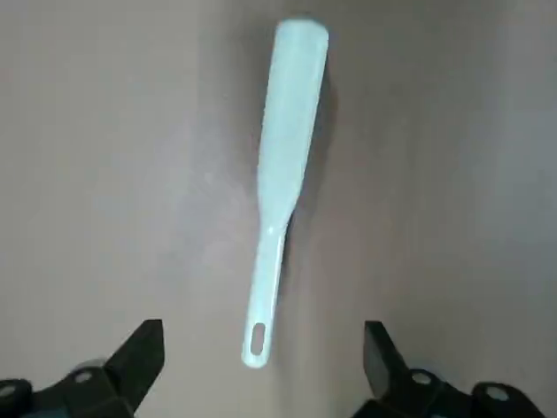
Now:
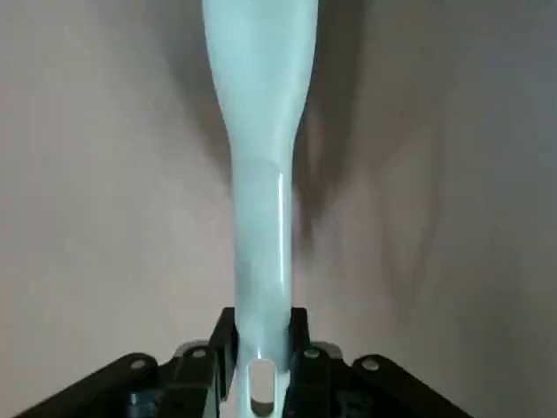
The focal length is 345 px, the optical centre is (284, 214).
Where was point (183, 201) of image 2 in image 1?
[213, 230]
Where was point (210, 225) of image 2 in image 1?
[226, 246]
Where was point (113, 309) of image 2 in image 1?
[151, 294]
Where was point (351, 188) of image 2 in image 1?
[311, 234]
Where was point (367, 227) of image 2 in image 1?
[317, 257]
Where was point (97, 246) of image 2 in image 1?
[153, 251]
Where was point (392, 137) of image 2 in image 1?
[335, 210]
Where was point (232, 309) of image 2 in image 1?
on the gripper
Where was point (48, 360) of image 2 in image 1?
[94, 327]
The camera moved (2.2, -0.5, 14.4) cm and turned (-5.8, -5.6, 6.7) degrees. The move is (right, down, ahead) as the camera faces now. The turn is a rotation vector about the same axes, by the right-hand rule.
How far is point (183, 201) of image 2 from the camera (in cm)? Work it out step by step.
In image 1: (213, 230)
Lens distortion: small
Corrected for the turn = (213, 230) rotated by (5.8, 5.6, -6.7) degrees = (248, 201)
Shift in x = 248 - 183 = 65 px
Pixels from centre = 248 - 284 = -36 px
Depth = (focal length × move right - pixels from centre × move ahead) / shift = (345 × 2.2 - (-36) × 14.4) / 65 = (759 - (-518.4)) / 65 = 1277.4 / 65 = 19.7 cm
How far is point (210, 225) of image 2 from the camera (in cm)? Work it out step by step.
In image 1: (226, 246)
Lens distortion: small
Corrected for the turn = (226, 246) rotated by (5.8, 5.6, -6.7) degrees = (262, 215)
Shift in x = 262 - 210 = 52 px
Pixels from centre = 262 - 284 = -22 px
Depth = (focal length × move right - pixels from centre × move ahead) / shift = (345 × 2.2 - (-22) × 14.4) / 52 = (759 - (-316.8)) / 52 = 1075.8 / 52 = 20.7 cm
